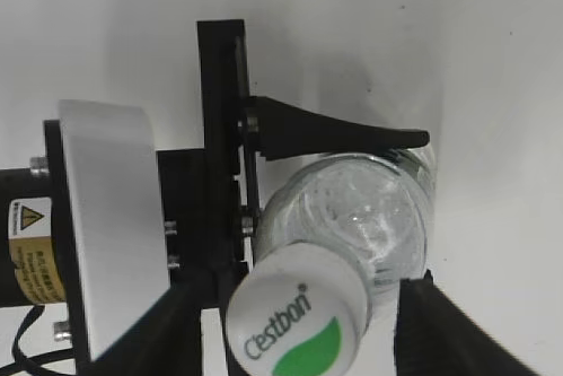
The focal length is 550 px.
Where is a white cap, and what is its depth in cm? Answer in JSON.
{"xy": [298, 311], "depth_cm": 11.4}
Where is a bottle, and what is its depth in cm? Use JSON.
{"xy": [343, 232], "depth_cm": 17.2}
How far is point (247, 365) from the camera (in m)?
0.120
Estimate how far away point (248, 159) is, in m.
0.206
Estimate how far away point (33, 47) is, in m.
0.316
